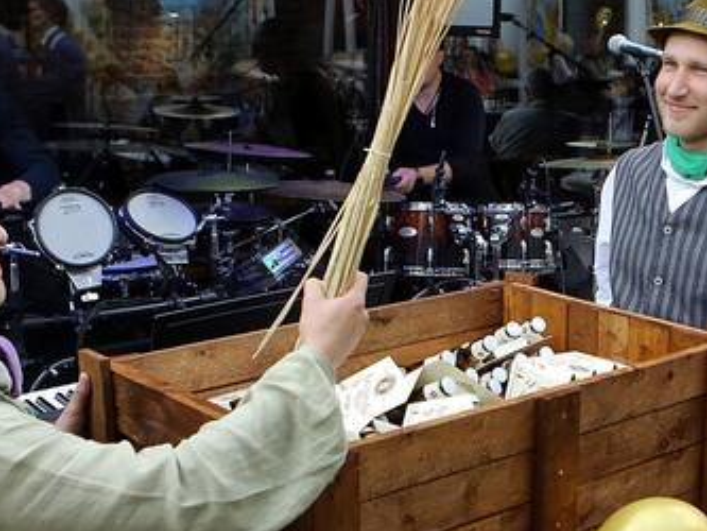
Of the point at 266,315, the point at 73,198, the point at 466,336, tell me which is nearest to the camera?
the point at 466,336

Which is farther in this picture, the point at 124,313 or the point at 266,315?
the point at 124,313

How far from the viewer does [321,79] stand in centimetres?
736

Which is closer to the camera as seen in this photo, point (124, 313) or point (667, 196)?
point (667, 196)

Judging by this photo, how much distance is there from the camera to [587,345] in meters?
2.41

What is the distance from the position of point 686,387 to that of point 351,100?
5.51 meters

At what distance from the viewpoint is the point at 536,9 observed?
8.84 m

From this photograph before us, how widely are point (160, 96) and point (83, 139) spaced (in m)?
0.50

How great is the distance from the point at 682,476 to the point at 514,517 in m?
0.41

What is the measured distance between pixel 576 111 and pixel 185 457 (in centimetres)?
805

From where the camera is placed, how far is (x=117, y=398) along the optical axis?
200 centimetres

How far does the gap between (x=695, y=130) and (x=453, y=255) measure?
3.86 m

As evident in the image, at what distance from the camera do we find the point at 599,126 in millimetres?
9236

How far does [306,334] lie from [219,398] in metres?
0.47

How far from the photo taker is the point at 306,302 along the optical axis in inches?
69.4

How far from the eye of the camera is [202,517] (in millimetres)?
1542

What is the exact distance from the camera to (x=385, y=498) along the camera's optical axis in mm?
1697

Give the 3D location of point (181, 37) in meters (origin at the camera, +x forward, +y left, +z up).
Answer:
(6.77, 0.90, 1.22)

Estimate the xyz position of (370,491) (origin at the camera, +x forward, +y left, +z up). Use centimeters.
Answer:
(168, -2, -31)

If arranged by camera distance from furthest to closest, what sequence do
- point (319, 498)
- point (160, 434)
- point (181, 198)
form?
point (181, 198)
point (160, 434)
point (319, 498)

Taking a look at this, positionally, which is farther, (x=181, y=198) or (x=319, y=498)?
(x=181, y=198)

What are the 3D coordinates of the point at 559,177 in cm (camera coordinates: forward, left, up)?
(858, -145, 62)

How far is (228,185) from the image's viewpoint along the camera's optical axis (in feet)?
19.8
